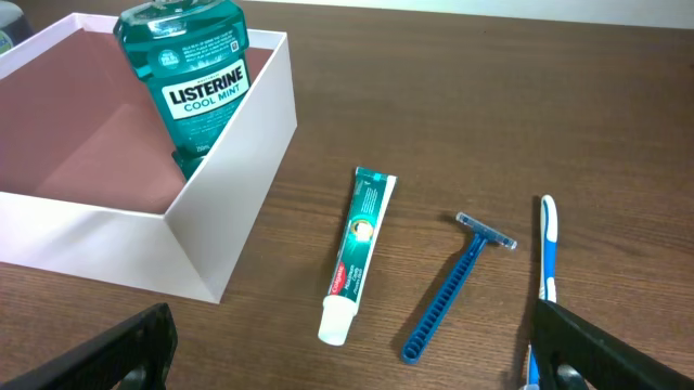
**Question:** Compute the depth of the point at (x=92, y=195) in camera coordinates.
1. 60.1 centimetres 2. 28.7 centimetres 3. 263.4 centimetres 4. 125.8 centimetres
**Answer:** 2

**Question:** Along the viewing direction, how far away is the point at (x=22, y=321)?
1. 10.2 centimetres 2. 21.9 centimetres 3. 46.8 centimetres 4. 4.8 centimetres
**Answer:** 2

**Question:** How far does the point at (x=274, y=42) lie from the point of view of this shot?
1. 42.9 centimetres 2. 12.3 centimetres 3. 18.6 centimetres 4. 28.2 centimetres
**Answer:** 4

**Question:** What is the depth value of the point at (x=405, y=232)?
1. 14.4 centimetres 2. 26.7 centimetres 3. 49.4 centimetres
**Answer:** 2

**Question:** Checking: how far is the point at (x=348, y=108) from my camera right now?
1. 66.8 centimetres 2. 37.3 centimetres
**Answer:** 2

**Question:** If I drew a straight line from the point at (x=476, y=151) to the point at (x=348, y=108), how long would it be?
1. 13.6 centimetres 2. 22.0 centimetres
**Answer:** 1

**Question:** The point at (x=274, y=42) and the point at (x=22, y=321): distance?
1. 41.3 centimetres 2. 25.7 centimetres
**Answer:** 2

